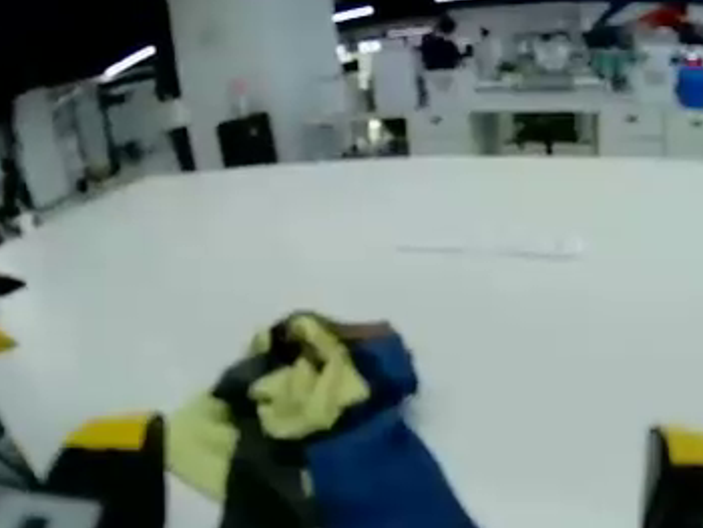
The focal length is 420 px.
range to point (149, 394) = 42.3 centimetres
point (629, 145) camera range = 192.7 centimetres
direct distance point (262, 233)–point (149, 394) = 44.1 centimetres
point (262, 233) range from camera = 80.9 centimetres
